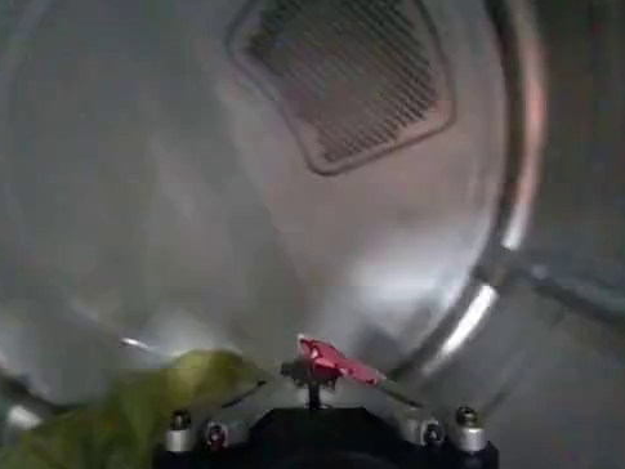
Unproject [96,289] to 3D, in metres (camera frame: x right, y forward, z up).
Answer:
(-0.203, 0.384, -0.051)

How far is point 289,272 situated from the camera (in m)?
0.399

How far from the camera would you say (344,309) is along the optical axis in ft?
1.333

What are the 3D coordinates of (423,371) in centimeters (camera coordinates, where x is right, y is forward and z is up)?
(10.2, 39.8, -12.7)

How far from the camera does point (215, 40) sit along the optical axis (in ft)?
1.135

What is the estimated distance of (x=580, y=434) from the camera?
309 millimetres

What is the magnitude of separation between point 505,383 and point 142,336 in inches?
12.88

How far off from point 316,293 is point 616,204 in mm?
245

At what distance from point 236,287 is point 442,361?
203mm

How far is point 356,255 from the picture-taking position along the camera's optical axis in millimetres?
400

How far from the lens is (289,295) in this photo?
1.322ft

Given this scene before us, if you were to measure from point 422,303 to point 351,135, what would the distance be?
0.555ft

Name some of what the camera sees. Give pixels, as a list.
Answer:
- clothes (134,407)

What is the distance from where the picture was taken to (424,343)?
406mm

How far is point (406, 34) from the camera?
350 millimetres
